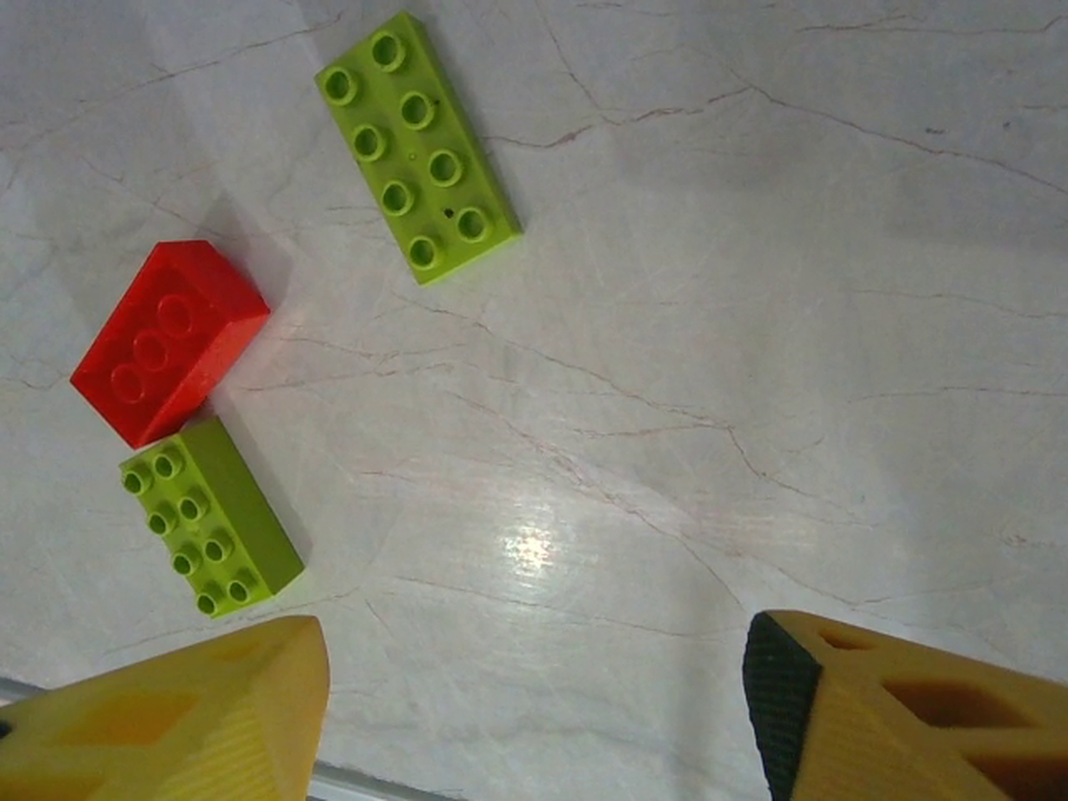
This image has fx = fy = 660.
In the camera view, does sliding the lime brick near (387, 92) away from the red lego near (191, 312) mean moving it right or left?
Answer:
Right
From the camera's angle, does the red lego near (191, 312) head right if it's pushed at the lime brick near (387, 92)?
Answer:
Yes
